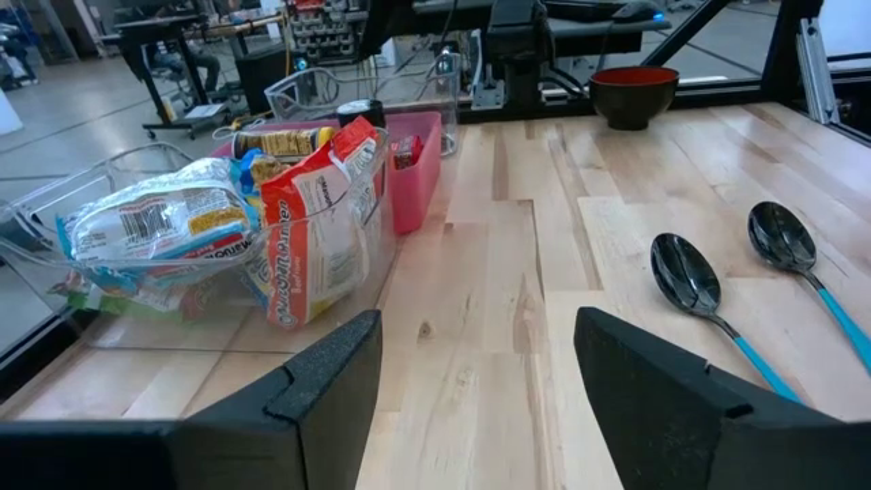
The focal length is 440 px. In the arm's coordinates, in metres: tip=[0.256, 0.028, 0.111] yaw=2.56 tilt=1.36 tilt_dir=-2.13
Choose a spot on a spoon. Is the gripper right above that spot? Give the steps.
Spoon: pixel (687, 283)
Spot straight below the gripper: below the picture
Error right in the picture: about 0.143 m
Error up in the picture: about 0.155 m
Picture right, in the arm's axes = (cos(yaw), sin(yaw)) = (cos(2.56), sin(2.56)) = (-0.836, 0.549)
Picture up, in the arm's axes = (-sin(yaw), cos(yaw)) = (-0.549, -0.836)
Move = error right * picture right + error up * picture up = 0.143 * (-0.836, 0.549) + 0.155 * (-0.549, -0.836) = (-0.205, -0.051) m
Goal = tip + move = (0.256, 0.028) + (-0.205, -0.051) = (0.051, -0.023) m
Distance to move = sqrt((-0.205)^2 + (-0.051)^2) = 0.211 m
Lined up (within 0.02 m)? 0.211 >= 0.02, so no
